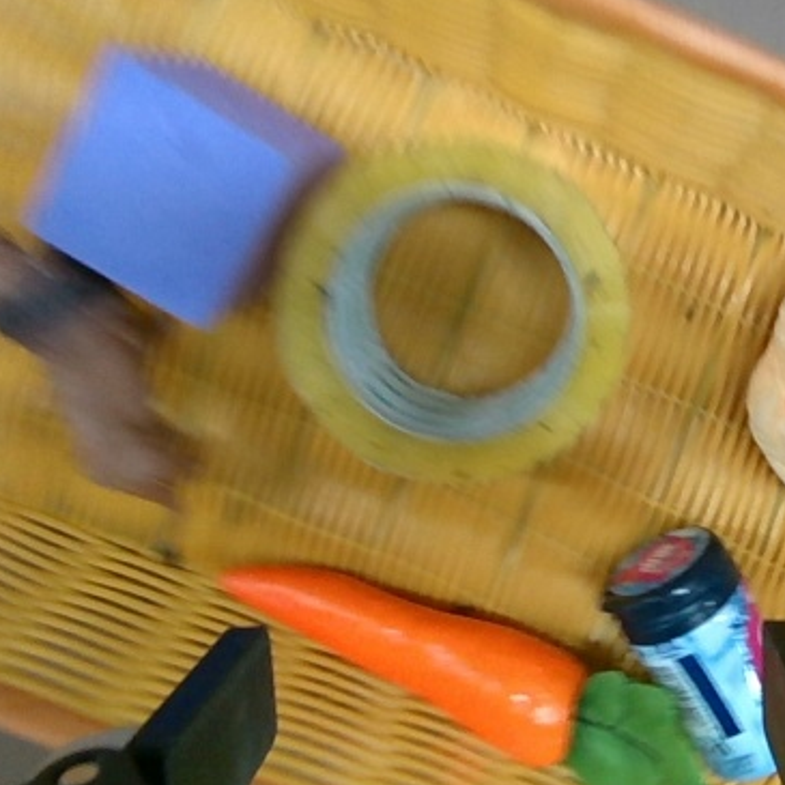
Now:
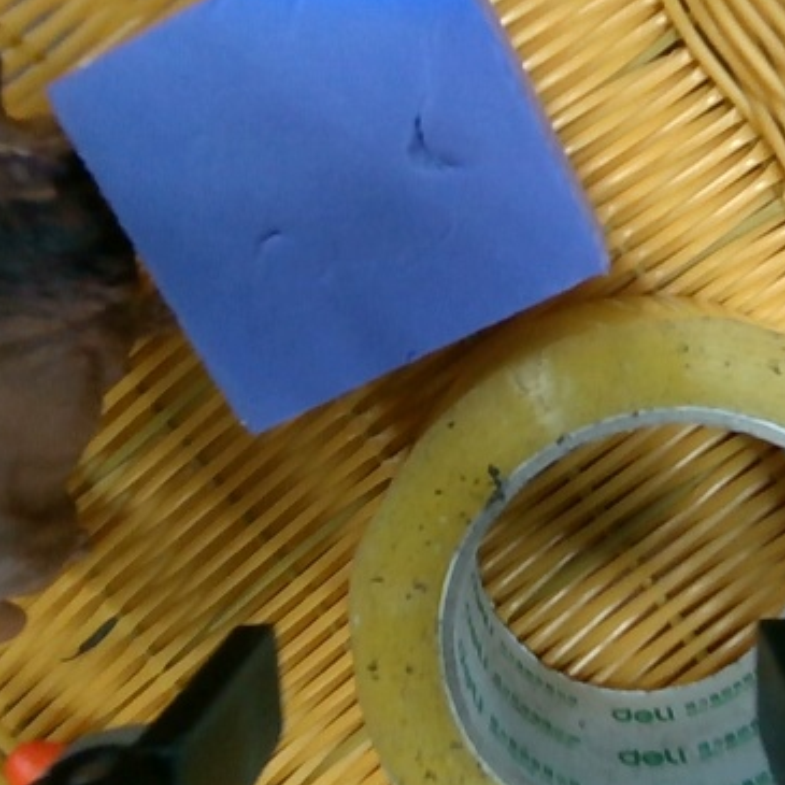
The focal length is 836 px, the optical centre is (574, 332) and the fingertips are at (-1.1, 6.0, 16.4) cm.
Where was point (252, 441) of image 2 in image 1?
[251, 370]
